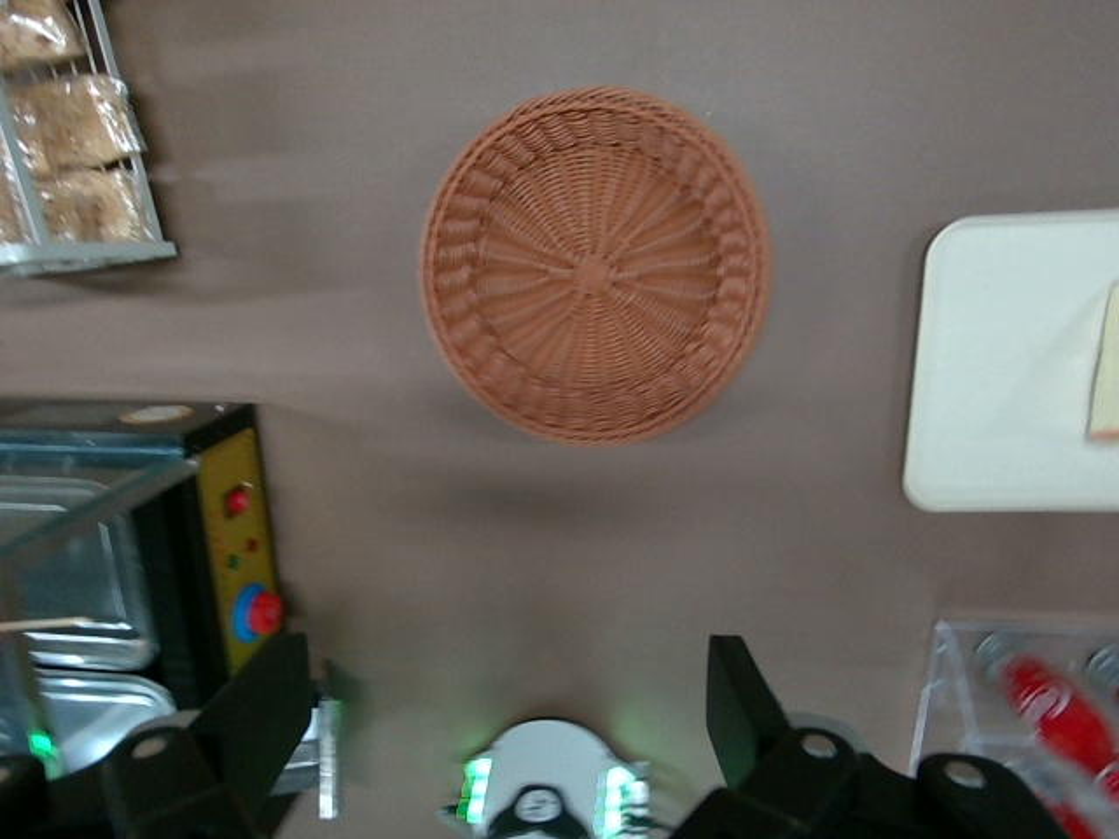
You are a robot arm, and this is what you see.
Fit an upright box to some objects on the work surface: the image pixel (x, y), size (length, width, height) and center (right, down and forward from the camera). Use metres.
brown wicker basket: [595, 263], [0.285, 0.285, 0.053], [0.030, -0.125, 0.596] m

